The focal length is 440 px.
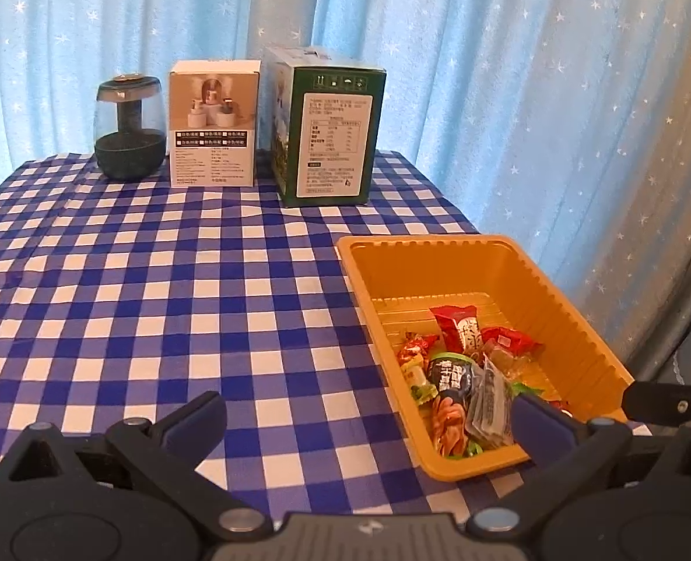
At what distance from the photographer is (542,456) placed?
0.104 meters

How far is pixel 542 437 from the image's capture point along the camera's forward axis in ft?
0.346

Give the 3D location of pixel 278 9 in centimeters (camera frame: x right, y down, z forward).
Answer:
(-12.8, -49.4, 67.9)

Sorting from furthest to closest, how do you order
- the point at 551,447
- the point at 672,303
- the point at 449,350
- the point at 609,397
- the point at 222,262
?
the point at 672,303, the point at 222,262, the point at 449,350, the point at 609,397, the point at 551,447

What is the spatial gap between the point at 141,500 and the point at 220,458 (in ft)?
0.865

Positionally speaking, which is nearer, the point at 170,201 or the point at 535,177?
the point at 170,201

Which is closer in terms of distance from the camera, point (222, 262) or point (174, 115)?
point (222, 262)

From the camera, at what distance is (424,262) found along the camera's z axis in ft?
1.541

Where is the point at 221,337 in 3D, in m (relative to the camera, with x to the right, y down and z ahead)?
(-0.118, 0.054, 0.401)

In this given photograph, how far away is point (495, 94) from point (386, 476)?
81.3 cm

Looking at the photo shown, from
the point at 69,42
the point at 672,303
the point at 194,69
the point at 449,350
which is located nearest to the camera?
the point at 449,350

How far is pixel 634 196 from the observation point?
3.241 ft

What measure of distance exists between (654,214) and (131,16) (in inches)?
55.02

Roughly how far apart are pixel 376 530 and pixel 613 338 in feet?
4.611

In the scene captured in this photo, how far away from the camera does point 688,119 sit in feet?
2.672

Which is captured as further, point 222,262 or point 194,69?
point 194,69

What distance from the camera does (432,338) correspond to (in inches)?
16.02

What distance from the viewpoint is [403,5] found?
709 millimetres

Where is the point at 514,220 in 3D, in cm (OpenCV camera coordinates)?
(40.7, -14.7, 99.4)

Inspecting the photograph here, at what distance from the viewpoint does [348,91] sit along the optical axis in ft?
1.766

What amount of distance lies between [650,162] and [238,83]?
1.022 meters

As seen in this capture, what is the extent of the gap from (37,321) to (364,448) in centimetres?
35.4

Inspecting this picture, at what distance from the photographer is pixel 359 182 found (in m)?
0.624
